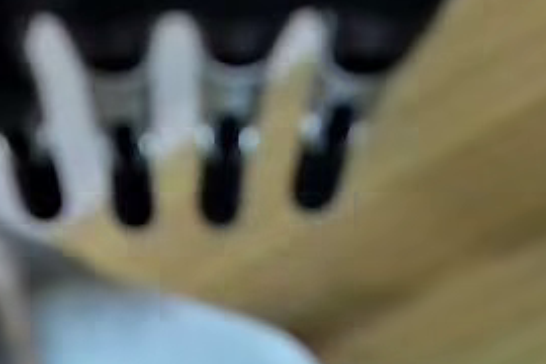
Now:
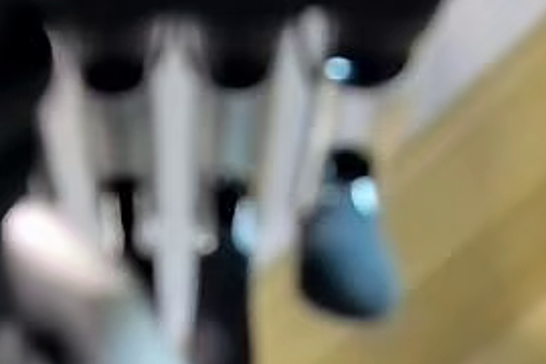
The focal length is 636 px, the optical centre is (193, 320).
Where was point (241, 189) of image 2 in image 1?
moved
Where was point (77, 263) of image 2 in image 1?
moved
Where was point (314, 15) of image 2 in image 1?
on the gripper
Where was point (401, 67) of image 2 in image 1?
on the gripper
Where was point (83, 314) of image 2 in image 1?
moved
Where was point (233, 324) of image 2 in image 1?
moved
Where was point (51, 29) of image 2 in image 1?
on the gripper
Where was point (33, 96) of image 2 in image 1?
on the gripper
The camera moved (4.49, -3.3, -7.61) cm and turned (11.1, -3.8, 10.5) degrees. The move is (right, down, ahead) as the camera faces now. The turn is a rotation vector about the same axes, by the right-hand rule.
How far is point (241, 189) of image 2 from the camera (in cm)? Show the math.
Same point in image 1: it moved, so can't triangulate
Estimated depth ~ 12.4 cm
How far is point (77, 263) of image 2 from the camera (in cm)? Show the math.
Same point in image 1: it moved, so can't triangulate
Estimated depth ~ 9.9 cm
